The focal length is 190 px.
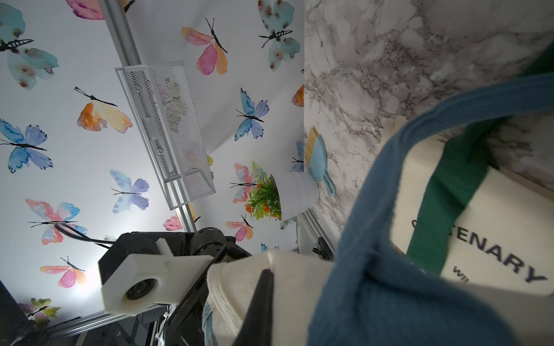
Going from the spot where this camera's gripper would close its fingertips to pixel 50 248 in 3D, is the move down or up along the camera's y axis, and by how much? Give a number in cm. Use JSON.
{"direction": "down", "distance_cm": 16.4}

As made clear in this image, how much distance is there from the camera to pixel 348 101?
13.15 inches

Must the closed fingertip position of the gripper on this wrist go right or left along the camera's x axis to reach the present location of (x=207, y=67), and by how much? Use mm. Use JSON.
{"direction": "left", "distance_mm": 178}

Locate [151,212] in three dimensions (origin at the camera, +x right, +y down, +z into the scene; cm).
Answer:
(-40.6, 12.0, 62.1)

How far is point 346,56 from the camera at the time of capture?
0.315 meters

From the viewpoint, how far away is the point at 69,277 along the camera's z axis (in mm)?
629

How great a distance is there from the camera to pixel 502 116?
15.2 centimetres

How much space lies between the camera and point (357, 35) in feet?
0.939

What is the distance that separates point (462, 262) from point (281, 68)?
1.696 ft

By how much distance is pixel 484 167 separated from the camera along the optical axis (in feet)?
0.539

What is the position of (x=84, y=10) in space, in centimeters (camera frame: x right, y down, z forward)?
(-38.8, -30.1, 38.8)

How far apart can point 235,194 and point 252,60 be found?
0.396 metres

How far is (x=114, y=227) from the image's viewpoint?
2.002ft

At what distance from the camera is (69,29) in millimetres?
395

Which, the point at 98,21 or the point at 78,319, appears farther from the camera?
the point at 78,319

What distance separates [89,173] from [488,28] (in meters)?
0.789

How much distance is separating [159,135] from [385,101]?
484 mm

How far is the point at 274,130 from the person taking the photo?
609 mm

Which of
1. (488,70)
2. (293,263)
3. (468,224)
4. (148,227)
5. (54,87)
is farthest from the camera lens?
(148,227)

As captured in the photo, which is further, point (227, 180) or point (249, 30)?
point (227, 180)

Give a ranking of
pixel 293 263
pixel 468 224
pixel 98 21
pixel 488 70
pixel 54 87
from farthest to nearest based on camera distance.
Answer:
1. pixel 54 87
2. pixel 98 21
3. pixel 468 224
4. pixel 488 70
5. pixel 293 263

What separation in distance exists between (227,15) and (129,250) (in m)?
0.499

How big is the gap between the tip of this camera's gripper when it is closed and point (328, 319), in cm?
2.6

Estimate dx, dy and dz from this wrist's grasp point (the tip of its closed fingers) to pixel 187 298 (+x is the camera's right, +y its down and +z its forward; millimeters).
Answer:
(-77, 49, 68)

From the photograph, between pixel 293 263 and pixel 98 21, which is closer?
pixel 293 263

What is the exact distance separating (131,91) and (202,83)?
155mm

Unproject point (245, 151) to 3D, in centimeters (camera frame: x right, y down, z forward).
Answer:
(-10.6, -6.0, 61.8)
